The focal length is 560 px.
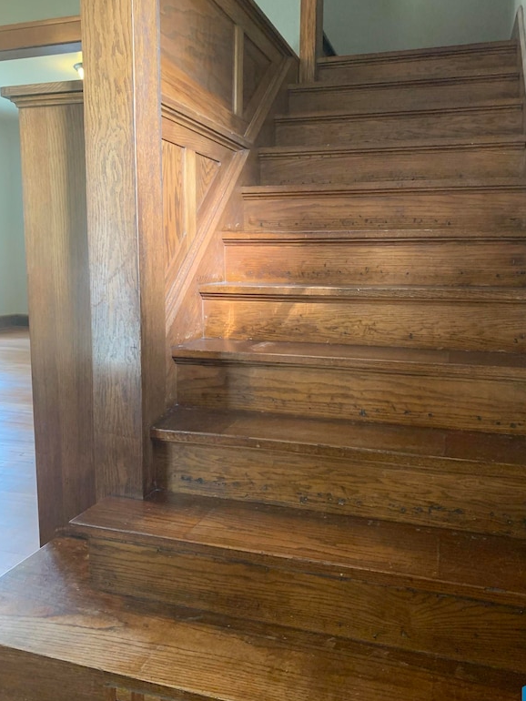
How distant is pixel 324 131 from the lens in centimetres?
251

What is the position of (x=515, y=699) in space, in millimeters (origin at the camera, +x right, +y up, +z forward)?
(433, -598, 973)

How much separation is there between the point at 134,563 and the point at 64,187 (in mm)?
1030

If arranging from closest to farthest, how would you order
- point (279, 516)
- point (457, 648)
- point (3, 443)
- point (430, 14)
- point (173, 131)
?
point (457, 648) < point (279, 516) < point (173, 131) < point (3, 443) < point (430, 14)

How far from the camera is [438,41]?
13.2 ft

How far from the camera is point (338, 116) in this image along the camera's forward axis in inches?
97.8

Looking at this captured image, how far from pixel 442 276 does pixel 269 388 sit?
0.69 m

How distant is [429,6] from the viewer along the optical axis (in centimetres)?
400

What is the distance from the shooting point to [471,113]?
2.33 m

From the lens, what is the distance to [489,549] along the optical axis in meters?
1.15

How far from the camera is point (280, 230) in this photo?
2023mm

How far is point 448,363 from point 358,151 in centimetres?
117

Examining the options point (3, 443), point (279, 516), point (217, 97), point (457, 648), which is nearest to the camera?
point (457, 648)

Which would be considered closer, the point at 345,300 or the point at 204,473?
the point at 204,473

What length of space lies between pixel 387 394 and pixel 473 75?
1820 millimetres

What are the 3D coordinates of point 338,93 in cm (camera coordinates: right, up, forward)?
(36, 124, 271)

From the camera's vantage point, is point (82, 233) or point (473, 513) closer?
point (473, 513)

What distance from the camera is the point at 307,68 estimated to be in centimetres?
292

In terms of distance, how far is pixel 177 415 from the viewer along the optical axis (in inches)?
59.8

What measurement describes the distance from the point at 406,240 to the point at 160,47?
0.92 meters

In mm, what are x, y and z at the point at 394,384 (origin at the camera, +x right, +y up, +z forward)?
(336, -87, 1438)

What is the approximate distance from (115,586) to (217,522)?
0.27 m

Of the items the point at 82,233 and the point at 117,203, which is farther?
the point at 82,233
